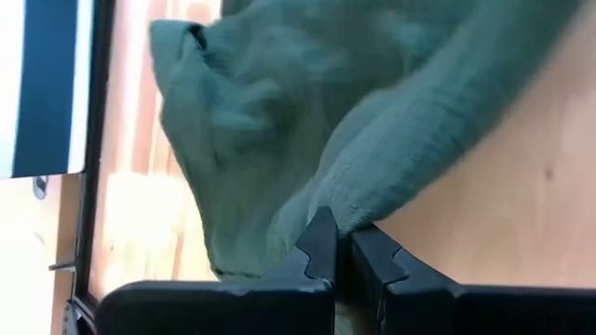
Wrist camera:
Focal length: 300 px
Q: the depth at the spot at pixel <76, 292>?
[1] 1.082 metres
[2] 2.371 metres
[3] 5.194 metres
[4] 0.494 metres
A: 4
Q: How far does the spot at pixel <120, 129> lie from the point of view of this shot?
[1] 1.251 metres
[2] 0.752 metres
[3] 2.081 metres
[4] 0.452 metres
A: 4
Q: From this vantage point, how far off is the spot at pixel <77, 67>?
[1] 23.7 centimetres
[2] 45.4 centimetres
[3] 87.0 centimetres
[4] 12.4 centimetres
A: 2
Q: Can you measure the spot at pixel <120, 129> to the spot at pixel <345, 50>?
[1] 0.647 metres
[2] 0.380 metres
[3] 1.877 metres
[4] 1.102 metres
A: 2
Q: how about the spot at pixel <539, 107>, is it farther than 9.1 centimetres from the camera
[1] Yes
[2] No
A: 1
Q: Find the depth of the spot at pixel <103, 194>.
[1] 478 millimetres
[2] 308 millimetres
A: 1
